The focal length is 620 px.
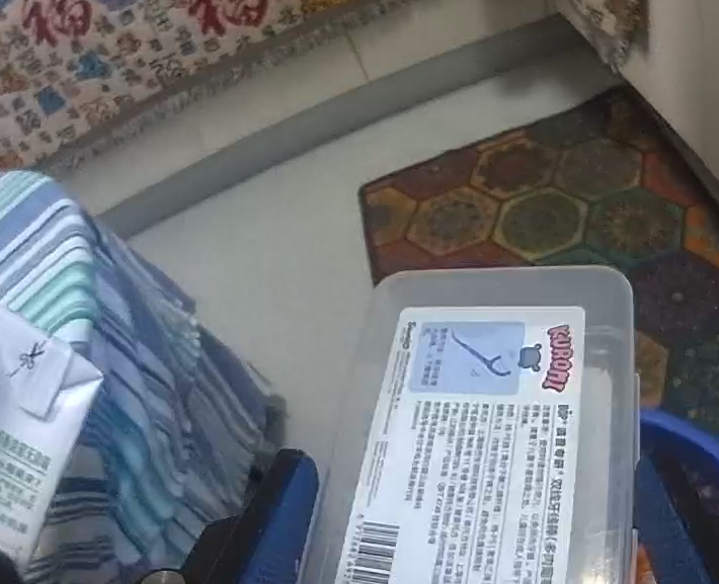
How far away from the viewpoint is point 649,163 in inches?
31.17

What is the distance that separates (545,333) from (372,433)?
0.131 ft

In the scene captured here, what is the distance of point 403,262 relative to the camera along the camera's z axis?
853mm

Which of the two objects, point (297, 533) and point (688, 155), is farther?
point (688, 155)

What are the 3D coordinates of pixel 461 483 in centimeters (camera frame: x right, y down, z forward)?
(1.8, 3.5, 10.8)

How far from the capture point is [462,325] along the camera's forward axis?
12.9cm

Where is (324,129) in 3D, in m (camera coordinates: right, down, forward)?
(-0.066, -0.281, 1.065)

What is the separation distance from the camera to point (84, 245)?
345 millimetres

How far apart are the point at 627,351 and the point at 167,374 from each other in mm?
374

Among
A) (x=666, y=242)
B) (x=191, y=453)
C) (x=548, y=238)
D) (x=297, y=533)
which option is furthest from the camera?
(x=548, y=238)

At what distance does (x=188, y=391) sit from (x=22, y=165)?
2.351 feet

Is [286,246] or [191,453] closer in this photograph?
[191,453]

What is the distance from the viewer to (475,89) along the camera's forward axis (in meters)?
1.05

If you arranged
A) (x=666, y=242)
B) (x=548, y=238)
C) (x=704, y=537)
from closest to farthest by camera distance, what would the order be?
(x=704, y=537) < (x=666, y=242) < (x=548, y=238)

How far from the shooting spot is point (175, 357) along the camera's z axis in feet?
1.60

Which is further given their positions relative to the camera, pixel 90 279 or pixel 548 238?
pixel 548 238

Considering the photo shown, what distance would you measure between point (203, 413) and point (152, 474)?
190mm

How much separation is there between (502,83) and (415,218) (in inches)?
12.99

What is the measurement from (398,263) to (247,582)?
77.4 centimetres

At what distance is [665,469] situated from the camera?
0.10 meters

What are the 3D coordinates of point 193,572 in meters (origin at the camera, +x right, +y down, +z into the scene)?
(-0.027, 0.042, 0.087)

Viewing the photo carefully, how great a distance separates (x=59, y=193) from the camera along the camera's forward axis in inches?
15.65

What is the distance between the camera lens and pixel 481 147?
3.090 feet
